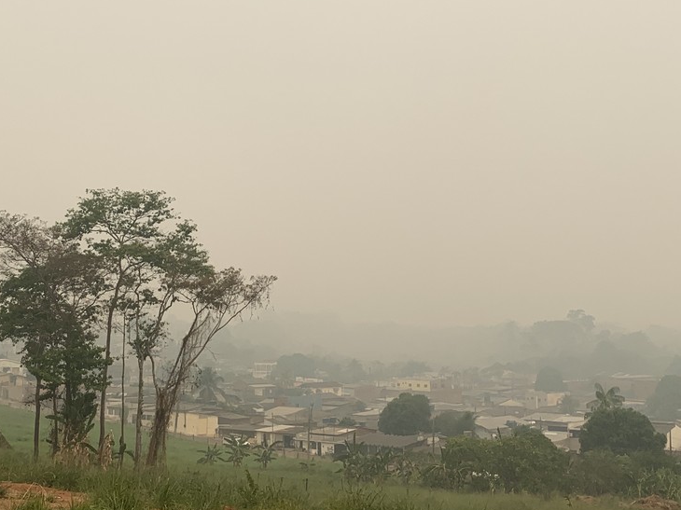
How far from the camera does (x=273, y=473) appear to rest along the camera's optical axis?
41.6 m

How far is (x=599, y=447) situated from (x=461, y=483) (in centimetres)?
1554

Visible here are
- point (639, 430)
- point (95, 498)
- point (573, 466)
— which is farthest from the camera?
point (639, 430)

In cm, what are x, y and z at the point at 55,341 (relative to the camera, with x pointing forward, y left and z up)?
(2744, 1068, -324)

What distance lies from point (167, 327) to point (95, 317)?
3525 mm

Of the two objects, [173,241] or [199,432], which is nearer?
[173,241]

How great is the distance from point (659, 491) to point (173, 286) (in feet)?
95.6

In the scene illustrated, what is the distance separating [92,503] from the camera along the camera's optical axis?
8244mm

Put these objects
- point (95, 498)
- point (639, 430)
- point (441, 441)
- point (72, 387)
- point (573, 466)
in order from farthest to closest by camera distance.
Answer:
1. point (441, 441)
2. point (639, 430)
3. point (573, 466)
4. point (72, 387)
5. point (95, 498)

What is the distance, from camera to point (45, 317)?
1078 inches

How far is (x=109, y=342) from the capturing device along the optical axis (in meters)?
28.9

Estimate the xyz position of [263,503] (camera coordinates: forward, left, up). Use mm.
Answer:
(10385, 1087, -3533)

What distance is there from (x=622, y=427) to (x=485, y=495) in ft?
74.3

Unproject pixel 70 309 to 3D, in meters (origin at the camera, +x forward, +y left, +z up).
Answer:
(27.91, 10.32, -2.05)

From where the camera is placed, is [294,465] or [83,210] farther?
[294,465]

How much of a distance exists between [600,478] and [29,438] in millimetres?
34558

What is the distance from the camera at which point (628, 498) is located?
127 feet

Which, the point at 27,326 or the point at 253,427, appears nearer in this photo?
the point at 27,326

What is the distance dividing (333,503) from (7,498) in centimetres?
444

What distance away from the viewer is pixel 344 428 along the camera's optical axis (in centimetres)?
7843

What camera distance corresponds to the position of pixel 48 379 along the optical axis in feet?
79.8

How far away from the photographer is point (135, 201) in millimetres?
27991

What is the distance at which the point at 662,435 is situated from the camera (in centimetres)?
5207
